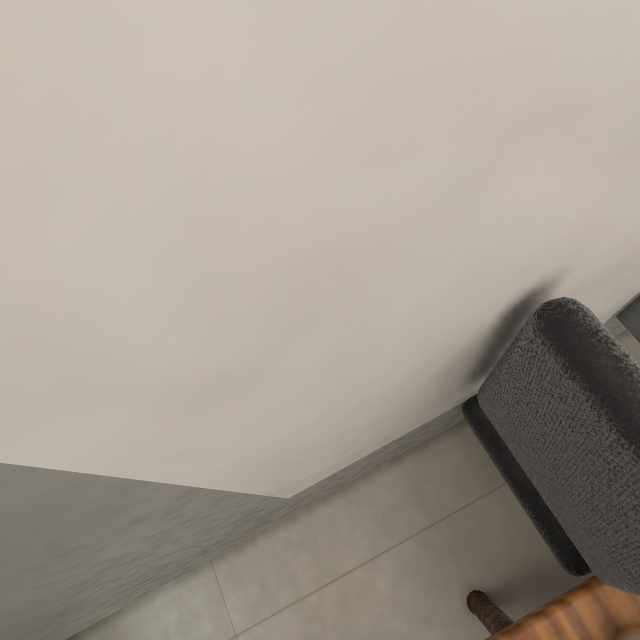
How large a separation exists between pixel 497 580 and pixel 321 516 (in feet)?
2.060

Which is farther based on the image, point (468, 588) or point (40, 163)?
point (468, 588)

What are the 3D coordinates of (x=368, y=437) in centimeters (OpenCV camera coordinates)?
(11.0, 26.7, 100.4)

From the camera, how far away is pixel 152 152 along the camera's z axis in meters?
0.178

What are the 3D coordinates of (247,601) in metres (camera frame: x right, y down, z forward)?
(-0.257, 0.999, 1.570)

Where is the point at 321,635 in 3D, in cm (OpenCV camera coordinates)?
(0.5, 106.8, 149.7)

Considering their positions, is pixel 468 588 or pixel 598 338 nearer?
pixel 598 338

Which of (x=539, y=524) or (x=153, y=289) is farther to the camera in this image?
(x=539, y=524)

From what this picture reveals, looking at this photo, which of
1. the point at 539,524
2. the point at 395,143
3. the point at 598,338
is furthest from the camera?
the point at 539,524

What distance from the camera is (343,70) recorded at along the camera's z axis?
188 millimetres

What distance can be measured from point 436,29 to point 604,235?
480 mm

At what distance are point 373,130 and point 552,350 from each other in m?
0.471

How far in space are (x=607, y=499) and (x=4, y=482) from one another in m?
0.733

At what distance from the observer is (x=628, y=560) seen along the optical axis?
668mm

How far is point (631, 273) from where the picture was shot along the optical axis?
843 mm

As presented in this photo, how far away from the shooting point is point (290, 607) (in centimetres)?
154.3

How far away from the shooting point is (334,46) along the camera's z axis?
0.177 metres

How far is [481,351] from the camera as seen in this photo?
79.7 centimetres

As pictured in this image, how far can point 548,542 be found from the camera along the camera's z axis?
3.512 ft

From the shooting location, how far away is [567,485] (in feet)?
2.440

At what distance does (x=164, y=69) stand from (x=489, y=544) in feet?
5.723

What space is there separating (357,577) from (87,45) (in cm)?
173.4

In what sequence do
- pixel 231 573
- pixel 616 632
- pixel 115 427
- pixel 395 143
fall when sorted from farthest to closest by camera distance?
1. pixel 231 573
2. pixel 616 632
3. pixel 115 427
4. pixel 395 143
